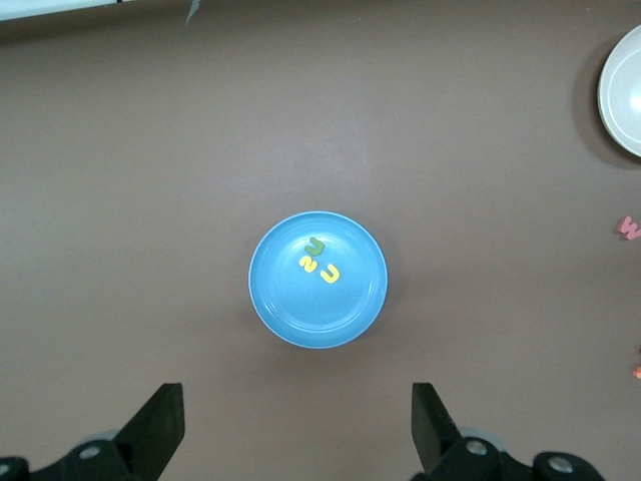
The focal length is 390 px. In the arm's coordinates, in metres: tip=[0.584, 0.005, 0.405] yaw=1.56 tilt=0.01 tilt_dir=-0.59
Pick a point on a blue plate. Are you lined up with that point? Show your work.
Blue plate: at (316, 268)
Going straight down, the gripper lands at: (318, 261)
Gap right in the picture ~ -0.002 m
Gap up in the picture ~ -0.010 m
Picture right, in the arm's axes = (cos(yaw), sin(yaw)) = (cos(1.56), sin(1.56)) = (0.011, 1.000)
Picture up, in the arm's axes = (-sin(yaw), cos(yaw)) = (-1.000, 0.011)
Move = gap right * picture right + gap up * picture up = -0.002 * (0.011, 1.000) + (-0.010) * (-1.000, 0.011) = (0.010, -0.002) m
Goal = tip + move = (0.584, 0.005) + (0.010, -0.002) = (0.594, 0.003) m
Length of the move = sqrt(0.010**2 + (-0.002)**2) = 0.010 m
Lined up (within 0.02 m)? 0.010 < 0.02, so yes
